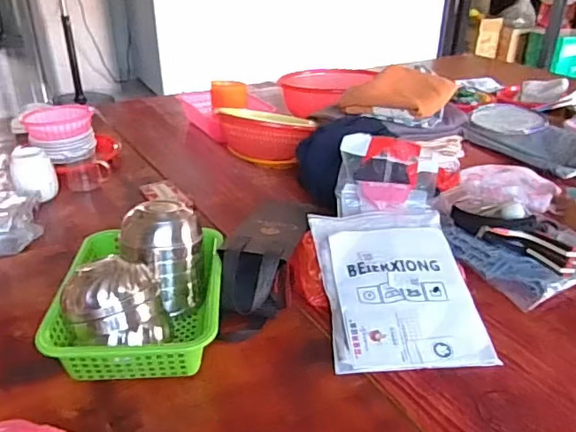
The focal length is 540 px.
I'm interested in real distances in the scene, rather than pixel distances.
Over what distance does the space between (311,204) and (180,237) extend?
0.403 m

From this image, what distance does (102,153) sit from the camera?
1.370 metres

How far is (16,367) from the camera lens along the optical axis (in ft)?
2.366

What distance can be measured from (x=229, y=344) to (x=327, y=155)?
50.5 centimetres

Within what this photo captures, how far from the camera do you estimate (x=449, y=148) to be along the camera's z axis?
1263 mm

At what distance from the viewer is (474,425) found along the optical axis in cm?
64.1

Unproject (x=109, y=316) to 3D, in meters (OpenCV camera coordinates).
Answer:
(-0.229, 0.129, 0.685)

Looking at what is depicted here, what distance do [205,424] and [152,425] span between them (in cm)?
6.3

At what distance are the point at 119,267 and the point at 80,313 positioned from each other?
76 mm

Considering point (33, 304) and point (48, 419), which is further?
point (33, 304)

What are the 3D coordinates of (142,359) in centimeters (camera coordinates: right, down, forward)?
(-18.2, 18.0, 66.7)

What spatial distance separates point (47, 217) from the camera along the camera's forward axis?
1.097m

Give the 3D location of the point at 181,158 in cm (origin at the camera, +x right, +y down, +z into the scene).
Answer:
(-28.9, -15.7, 146.9)

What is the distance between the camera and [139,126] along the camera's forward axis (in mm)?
1659

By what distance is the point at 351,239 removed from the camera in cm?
88.5

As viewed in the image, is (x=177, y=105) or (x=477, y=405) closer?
(x=477, y=405)

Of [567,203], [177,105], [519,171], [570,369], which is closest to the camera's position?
[570,369]

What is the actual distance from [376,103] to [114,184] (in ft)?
2.071

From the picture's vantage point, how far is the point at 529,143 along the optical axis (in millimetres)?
1423

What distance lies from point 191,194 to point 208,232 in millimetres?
333

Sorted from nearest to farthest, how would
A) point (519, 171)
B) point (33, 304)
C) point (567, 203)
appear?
point (33, 304)
point (567, 203)
point (519, 171)

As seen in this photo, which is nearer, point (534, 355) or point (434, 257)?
point (534, 355)

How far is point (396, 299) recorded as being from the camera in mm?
793
